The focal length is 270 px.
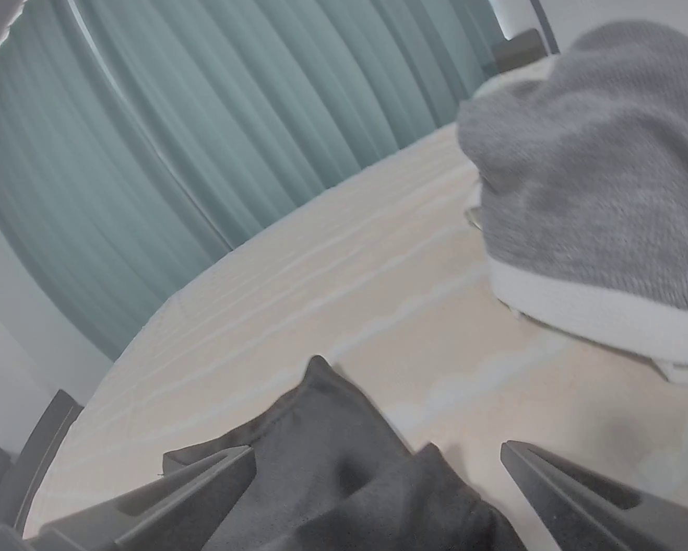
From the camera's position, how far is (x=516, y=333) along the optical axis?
0.118 metres

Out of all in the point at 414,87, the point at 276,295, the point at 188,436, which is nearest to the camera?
the point at 188,436

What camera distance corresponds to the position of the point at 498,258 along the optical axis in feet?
0.454

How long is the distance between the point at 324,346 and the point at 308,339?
0.98 inches

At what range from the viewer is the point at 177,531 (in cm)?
4.2

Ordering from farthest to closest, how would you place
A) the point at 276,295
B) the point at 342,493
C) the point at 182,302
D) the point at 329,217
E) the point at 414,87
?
the point at 414,87 > the point at 182,302 > the point at 329,217 > the point at 276,295 > the point at 342,493

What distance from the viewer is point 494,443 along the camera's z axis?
0.083 m

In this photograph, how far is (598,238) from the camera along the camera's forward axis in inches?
3.33

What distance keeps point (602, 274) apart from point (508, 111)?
0.363 ft

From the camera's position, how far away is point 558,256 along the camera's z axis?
0.332ft

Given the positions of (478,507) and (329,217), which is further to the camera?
(329,217)

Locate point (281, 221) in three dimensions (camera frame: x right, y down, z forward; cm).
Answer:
(-22.7, -19.7, 97.6)

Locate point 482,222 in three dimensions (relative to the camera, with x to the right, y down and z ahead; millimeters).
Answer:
(88, -36, 160)

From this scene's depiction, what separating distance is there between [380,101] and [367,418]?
133.3cm

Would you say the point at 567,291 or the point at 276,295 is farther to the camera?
the point at 276,295

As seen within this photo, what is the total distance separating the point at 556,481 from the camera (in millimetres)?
46

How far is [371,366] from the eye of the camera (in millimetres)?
156

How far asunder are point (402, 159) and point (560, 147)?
0.698 m

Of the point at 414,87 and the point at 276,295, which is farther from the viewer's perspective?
the point at 414,87

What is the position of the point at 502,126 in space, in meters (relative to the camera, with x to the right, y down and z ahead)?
(0.085, -0.085, 0.127)

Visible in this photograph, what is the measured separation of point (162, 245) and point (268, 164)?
787 mm

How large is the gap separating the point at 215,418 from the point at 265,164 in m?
1.259

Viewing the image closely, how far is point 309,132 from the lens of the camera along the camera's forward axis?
1188 mm
